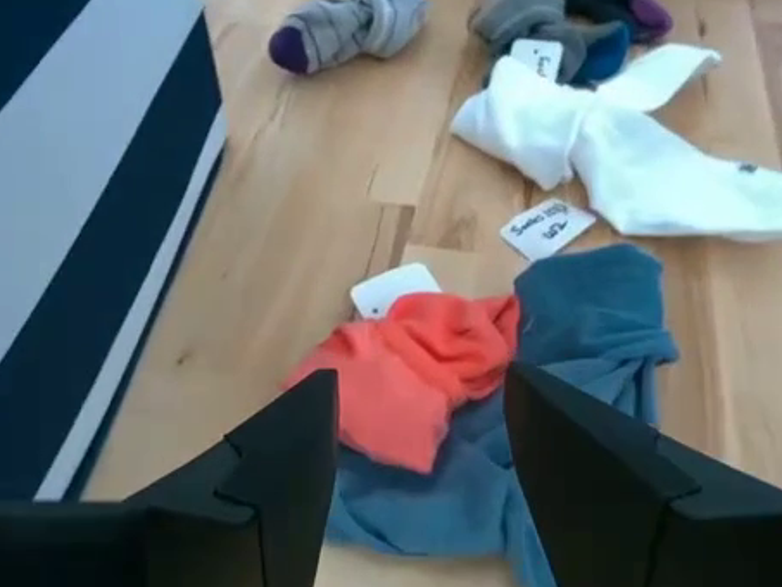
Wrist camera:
Between the cloth located at [368, 23] and the orange-red garment located at [418, 361], the object the gripper's fingertips would have to travel farther to reach is the cloth.
In image terms, the vertical direction the white garment located at [668, 190] must move to reach the cloth located at [368, 23] is up.
Compared with the white garment located at [668, 190], the jaws are further to the left in the image.
